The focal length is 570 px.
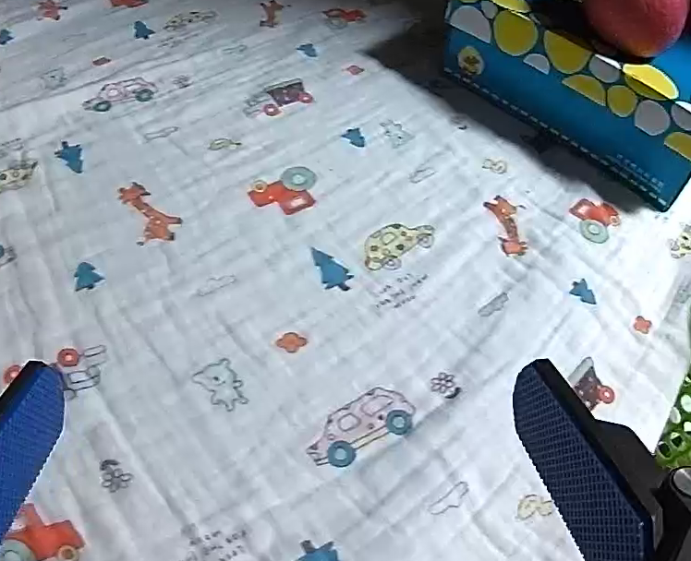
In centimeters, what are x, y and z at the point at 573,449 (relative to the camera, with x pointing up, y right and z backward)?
(-3.1, 4.1, -9.3)

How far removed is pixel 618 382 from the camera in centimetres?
29.3

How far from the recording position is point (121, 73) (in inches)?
15.23

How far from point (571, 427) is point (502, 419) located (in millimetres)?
188

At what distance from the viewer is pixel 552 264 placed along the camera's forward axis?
33.7 cm

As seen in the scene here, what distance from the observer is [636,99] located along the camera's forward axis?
34.0 cm

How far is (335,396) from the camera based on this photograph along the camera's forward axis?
0.27 metres

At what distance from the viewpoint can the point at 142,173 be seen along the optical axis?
1.099 feet

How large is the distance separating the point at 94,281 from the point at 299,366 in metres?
0.12

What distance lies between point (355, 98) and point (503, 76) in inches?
4.67

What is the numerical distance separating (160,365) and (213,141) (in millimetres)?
165

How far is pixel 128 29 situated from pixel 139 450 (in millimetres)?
361

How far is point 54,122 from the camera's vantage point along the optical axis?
1.141 feet

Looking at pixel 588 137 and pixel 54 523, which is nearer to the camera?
pixel 54 523

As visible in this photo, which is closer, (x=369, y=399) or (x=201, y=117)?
(x=369, y=399)

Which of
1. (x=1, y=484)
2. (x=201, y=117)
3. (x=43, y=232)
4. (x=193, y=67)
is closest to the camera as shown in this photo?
(x=1, y=484)

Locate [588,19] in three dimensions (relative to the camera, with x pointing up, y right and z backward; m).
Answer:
(0.179, 0.180, -0.350)

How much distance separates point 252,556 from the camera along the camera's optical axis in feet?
0.72

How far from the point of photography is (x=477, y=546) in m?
0.23

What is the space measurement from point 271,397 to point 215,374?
1.15 inches

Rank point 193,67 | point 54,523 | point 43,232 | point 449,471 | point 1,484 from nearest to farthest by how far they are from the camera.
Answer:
1. point 1,484
2. point 54,523
3. point 449,471
4. point 43,232
5. point 193,67

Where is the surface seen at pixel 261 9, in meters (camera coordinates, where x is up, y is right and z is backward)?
(0.246, -0.073, -0.473)

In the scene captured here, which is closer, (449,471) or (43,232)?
(449,471)
